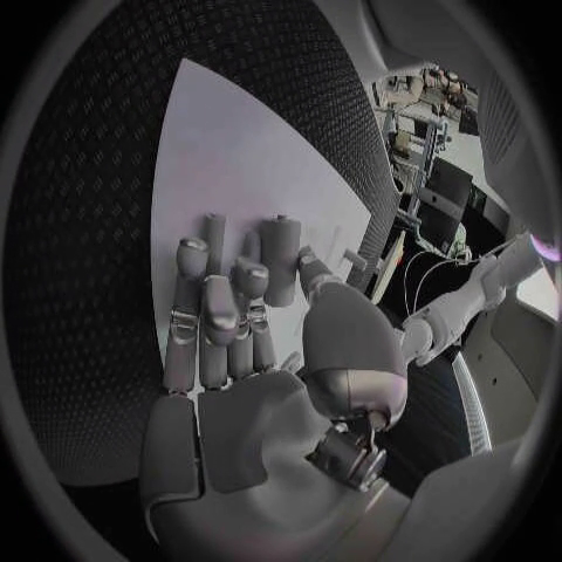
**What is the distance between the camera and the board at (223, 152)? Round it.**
9 cm

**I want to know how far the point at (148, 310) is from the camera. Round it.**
10 cm

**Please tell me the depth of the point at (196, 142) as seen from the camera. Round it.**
7 cm

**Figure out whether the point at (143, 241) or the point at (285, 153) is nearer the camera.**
the point at (143, 241)

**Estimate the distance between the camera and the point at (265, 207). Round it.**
13 cm

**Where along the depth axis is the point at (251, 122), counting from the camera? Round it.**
9 cm

